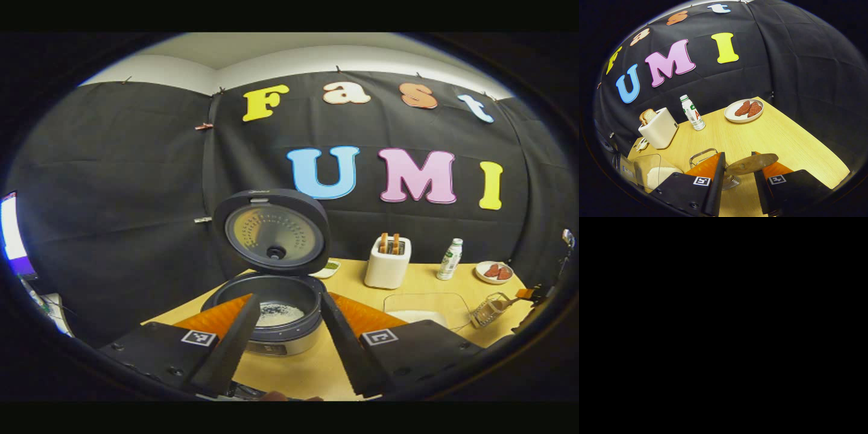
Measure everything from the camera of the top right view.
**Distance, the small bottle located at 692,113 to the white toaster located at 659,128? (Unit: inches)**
Approximately 8.0 inches.

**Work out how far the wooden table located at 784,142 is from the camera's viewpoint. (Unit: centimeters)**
Approximately 23.2 centimeters.

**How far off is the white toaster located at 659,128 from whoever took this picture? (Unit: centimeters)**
Approximately 39.7 centimeters.

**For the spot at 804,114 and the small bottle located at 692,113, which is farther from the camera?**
The spot at 804,114.

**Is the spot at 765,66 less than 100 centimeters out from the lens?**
Yes.

